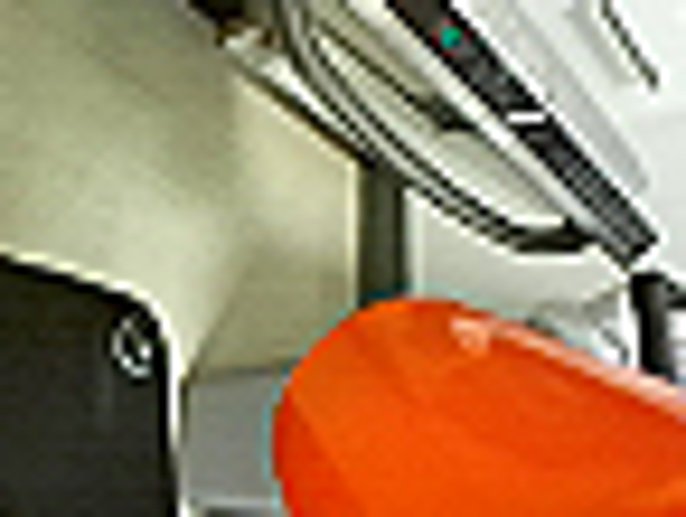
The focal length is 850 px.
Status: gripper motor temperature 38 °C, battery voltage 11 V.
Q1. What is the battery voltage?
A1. The battery voltage is 11 V.

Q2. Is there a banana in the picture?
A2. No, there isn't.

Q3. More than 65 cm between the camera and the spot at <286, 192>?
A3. yes

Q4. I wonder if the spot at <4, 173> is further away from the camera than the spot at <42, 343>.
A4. yes

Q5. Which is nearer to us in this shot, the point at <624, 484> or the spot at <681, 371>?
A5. the point at <624, 484>

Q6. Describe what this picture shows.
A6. A blurry, tilted close-up shows a rounded bright orange object, a dark panel with a rounded corner, and a pale device with a black strip and dark cables against a beige and white background.

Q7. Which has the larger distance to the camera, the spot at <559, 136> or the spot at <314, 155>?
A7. the spot at <314, 155>

